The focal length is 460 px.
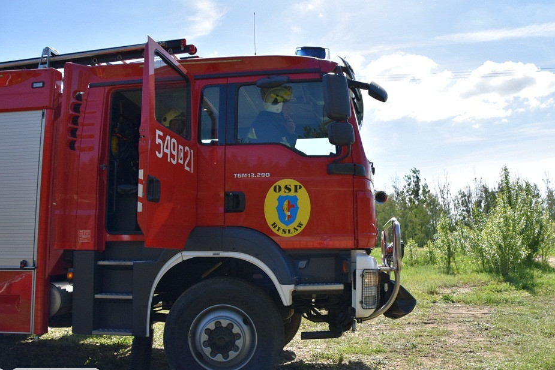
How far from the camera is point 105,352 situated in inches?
234

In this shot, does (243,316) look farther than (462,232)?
No

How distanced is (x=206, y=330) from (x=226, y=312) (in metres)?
0.24

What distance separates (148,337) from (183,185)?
4.97 ft

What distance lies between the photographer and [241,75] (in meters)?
4.60

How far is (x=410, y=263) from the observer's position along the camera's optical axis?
1727 centimetres

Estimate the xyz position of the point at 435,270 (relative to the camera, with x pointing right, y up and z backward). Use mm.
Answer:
(5058, -2749, -14526)

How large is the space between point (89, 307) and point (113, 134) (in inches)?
69.9

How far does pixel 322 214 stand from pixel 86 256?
91.4 inches

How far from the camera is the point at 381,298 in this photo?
4.76 meters

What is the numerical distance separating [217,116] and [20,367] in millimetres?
3554

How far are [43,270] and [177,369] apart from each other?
166 cm

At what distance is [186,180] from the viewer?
434 cm

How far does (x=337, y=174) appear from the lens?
427 cm

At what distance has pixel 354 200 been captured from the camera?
4277mm

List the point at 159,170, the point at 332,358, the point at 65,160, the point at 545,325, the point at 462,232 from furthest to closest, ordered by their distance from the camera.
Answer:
the point at 462,232, the point at 545,325, the point at 332,358, the point at 65,160, the point at 159,170

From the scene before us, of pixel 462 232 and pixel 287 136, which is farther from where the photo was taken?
pixel 462 232

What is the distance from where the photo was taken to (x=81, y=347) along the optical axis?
6252 millimetres

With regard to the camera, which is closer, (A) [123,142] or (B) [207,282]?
(B) [207,282]

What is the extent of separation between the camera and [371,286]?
4240 millimetres

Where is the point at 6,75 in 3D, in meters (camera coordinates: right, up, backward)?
(-2.84, 1.14, -4.87)

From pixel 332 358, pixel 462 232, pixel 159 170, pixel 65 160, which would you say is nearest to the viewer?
pixel 159 170

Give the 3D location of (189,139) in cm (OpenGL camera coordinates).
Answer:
(-86, 45, -451)
